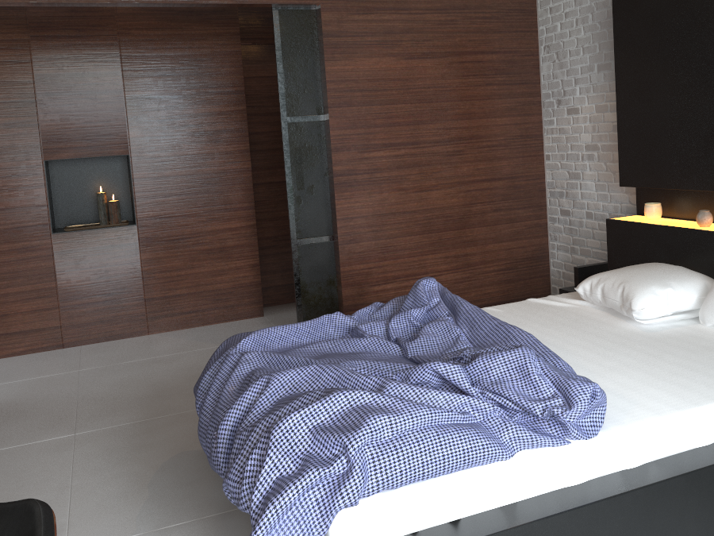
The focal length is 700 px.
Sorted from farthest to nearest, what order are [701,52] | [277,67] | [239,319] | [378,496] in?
[239,319] > [277,67] > [701,52] > [378,496]

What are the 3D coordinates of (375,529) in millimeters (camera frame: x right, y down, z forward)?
(45, 616, 1733)

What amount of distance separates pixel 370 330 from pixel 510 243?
7.10ft

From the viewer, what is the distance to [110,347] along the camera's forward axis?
4916 millimetres

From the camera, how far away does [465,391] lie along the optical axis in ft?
6.50

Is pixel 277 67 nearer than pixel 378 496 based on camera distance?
No

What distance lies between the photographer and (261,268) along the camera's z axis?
5679mm

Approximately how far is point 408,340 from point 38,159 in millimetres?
3249

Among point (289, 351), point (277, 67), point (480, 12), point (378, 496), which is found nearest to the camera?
point (378, 496)

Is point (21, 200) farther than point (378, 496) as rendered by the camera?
Yes

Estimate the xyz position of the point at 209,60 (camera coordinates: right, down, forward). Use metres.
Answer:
(-1.08, -1.50, 5.01)

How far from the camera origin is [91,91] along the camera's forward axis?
4.78m

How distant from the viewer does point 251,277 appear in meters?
5.36

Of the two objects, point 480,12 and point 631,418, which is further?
point 480,12

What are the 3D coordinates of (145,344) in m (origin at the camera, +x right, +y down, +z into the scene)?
(-1.45, 0.52, 4.92)

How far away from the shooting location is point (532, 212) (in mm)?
4704

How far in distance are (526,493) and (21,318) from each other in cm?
403

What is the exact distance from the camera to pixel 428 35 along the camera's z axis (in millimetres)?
4260

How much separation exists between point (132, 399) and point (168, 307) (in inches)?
54.6

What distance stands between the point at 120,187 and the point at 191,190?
60cm

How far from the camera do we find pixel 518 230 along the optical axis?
4.69 m

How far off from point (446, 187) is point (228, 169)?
1.70 meters

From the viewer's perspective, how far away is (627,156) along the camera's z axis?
12.1 ft
